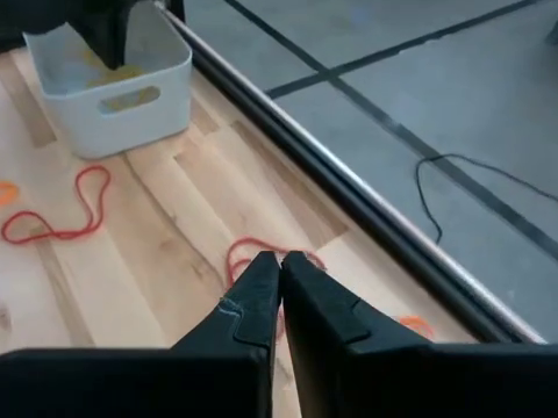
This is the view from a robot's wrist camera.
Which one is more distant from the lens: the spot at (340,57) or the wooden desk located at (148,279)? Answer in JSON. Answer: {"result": "spot at (340,57)"}
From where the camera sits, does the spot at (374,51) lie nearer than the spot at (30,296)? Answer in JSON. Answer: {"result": false}
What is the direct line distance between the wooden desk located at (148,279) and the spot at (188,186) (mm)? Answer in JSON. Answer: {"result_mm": 99}
